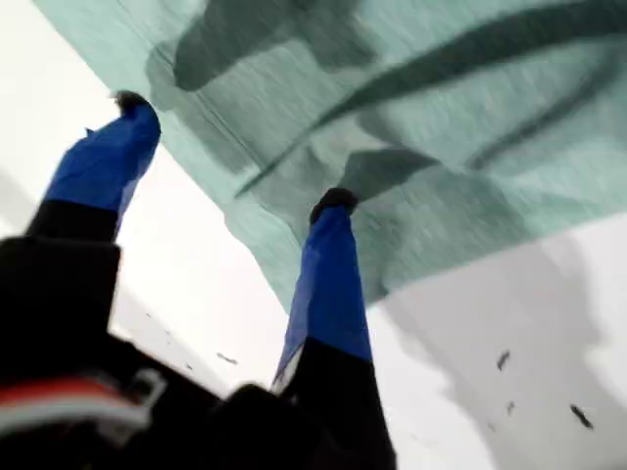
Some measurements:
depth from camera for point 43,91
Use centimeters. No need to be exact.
16 cm
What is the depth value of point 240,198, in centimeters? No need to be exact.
17 cm
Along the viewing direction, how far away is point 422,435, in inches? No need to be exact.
10 in
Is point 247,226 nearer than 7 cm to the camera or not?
No
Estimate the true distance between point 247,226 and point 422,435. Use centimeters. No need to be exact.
15 cm
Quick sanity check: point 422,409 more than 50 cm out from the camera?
No
